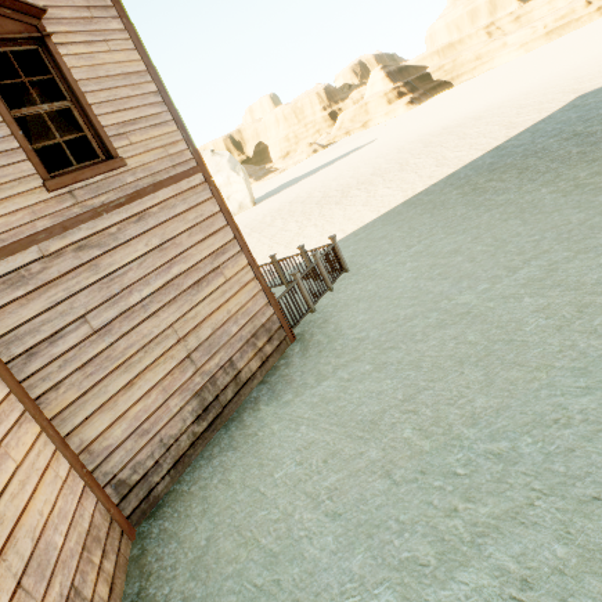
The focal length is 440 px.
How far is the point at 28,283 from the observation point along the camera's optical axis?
204 inches

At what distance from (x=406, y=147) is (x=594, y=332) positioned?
93.0ft

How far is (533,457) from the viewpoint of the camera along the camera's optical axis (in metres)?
3.96

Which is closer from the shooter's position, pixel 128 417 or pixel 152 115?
pixel 128 417

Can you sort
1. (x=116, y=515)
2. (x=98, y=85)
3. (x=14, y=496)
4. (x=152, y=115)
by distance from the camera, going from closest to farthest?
1. (x=14, y=496)
2. (x=116, y=515)
3. (x=98, y=85)
4. (x=152, y=115)

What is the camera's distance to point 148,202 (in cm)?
672

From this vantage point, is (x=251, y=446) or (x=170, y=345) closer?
(x=251, y=446)

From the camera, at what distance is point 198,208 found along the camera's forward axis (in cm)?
750

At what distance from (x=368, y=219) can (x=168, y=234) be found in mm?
10098

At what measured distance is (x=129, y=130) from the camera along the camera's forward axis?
263 inches

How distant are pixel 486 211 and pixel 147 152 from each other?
790cm

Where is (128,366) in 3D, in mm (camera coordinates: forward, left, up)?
(5963, 2328, -878)

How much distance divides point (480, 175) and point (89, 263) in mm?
12520

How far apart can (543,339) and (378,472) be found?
2641 millimetres

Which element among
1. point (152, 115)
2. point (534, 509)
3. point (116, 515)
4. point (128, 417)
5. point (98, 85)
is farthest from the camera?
point (152, 115)

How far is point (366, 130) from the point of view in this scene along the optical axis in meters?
80.3

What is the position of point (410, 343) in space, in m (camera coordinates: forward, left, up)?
(6.72, -1.66, -0.66)

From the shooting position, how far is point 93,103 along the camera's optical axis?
6.30 m

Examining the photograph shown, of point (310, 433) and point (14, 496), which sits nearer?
point (14, 496)

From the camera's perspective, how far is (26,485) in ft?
13.8

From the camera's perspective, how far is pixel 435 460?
175 inches

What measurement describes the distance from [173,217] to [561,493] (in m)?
6.12

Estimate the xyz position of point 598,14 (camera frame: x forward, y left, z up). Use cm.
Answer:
(7451, -4984, 4795)
